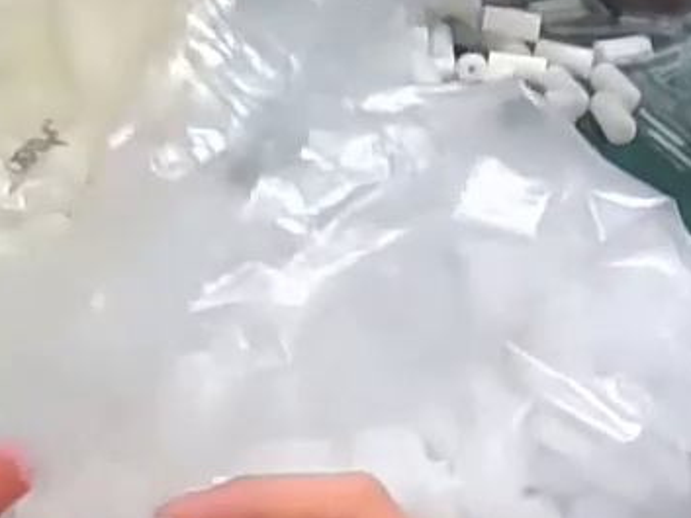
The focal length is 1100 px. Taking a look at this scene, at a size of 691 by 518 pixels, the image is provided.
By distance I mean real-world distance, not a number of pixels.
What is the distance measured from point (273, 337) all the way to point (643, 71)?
541 millimetres

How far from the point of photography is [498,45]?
760 millimetres

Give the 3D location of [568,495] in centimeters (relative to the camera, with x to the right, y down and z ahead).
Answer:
(6.6, 7.0, 32.7)

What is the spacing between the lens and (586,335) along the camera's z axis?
35.6cm

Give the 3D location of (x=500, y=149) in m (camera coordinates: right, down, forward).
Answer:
(0.059, -0.042, 0.412)

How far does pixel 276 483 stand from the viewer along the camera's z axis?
0.244 metres

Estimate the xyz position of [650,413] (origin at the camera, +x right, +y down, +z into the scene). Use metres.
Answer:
(0.093, 0.047, 0.334)

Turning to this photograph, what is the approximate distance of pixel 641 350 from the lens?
35.0cm

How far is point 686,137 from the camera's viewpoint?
0.662m

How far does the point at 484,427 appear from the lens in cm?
33.4

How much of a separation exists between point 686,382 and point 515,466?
0.064 metres

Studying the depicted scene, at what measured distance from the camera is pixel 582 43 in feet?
2.505

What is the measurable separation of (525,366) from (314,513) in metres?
0.124

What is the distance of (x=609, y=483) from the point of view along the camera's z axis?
32.8cm

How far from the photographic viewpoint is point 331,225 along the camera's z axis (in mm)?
286
